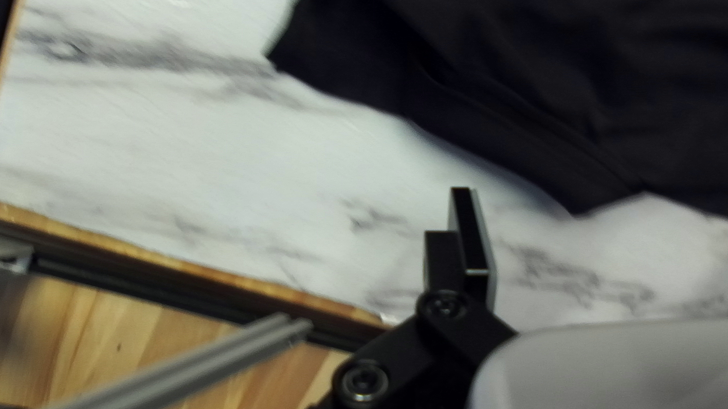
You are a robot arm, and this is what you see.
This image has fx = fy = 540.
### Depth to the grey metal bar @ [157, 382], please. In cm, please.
30

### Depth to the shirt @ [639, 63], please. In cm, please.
34

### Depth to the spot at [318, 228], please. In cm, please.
39

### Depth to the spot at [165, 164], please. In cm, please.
35

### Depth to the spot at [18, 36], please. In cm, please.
30

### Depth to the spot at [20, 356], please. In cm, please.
41

